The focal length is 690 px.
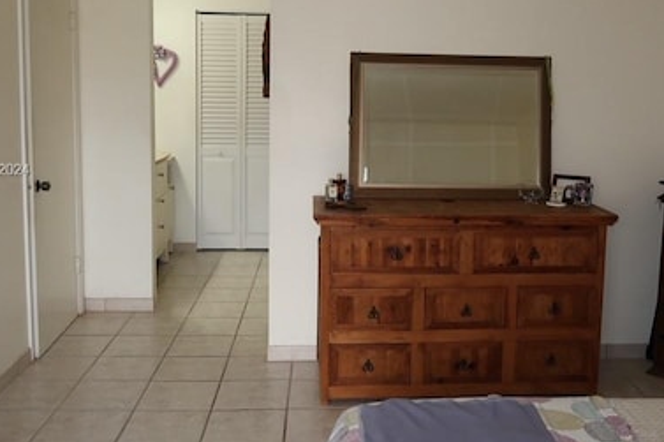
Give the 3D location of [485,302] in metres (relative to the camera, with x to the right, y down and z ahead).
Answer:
(0.72, 0.38, 3.25)

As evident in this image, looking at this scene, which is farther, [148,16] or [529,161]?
[148,16]

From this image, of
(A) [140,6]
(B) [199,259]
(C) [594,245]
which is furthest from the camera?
(B) [199,259]

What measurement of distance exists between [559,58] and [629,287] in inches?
53.1

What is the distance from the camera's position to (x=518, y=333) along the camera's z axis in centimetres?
328

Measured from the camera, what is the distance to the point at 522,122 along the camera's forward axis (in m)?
3.61

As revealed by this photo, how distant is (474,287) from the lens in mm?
3227

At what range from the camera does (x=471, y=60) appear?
357cm

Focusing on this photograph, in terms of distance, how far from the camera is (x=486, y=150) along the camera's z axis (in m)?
3.61

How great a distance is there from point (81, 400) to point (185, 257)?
283 cm

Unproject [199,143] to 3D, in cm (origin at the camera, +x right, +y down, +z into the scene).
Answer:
(-116, -69, 618)

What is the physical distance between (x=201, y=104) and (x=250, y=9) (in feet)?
3.07

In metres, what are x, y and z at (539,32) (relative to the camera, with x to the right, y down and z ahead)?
(1.11, -1.00, 3.56)

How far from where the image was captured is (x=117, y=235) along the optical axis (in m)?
4.62

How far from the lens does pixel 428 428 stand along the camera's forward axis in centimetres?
169

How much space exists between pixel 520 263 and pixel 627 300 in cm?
103

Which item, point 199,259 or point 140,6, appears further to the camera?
point 199,259

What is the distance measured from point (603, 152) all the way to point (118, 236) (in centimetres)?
305

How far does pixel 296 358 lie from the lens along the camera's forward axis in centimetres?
389

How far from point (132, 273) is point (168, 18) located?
247 centimetres

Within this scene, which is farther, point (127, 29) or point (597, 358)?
point (127, 29)

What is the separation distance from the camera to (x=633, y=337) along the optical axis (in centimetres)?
388

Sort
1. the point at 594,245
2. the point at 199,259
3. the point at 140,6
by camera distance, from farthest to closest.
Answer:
1. the point at 199,259
2. the point at 140,6
3. the point at 594,245
